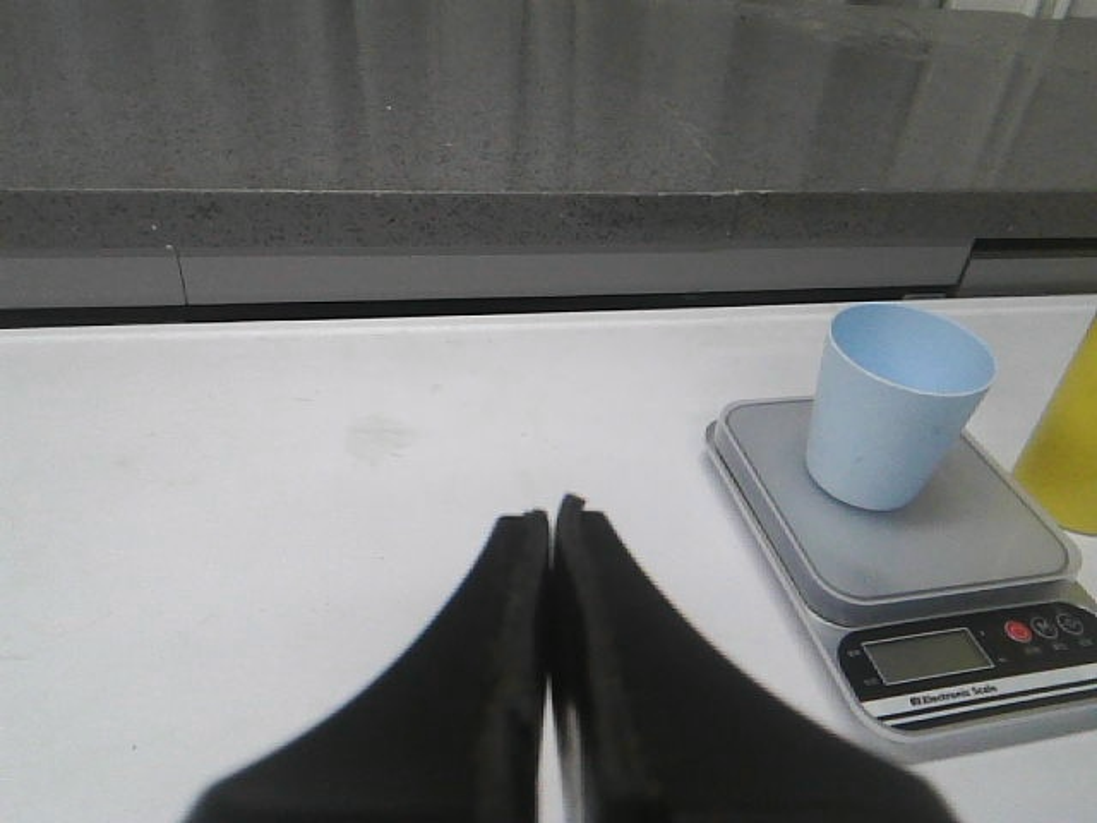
<question>Which way does the light blue cup at pixel [909, 407] travel if it's shoved inward, toward the photo's middle, right or left?</question>
<answer>Left.</answer>
<question>Suppose the right side of the image were blacked out. Would the scale at pixel [947, 612] be hidden?</question>
<answer>Yes.</answer>
<question>If you counted objects on each side of the photo's vertical midline, which side's count, left or right, would include the scale at pixel [947, 612]?</question>
<answer>Right.</answer>
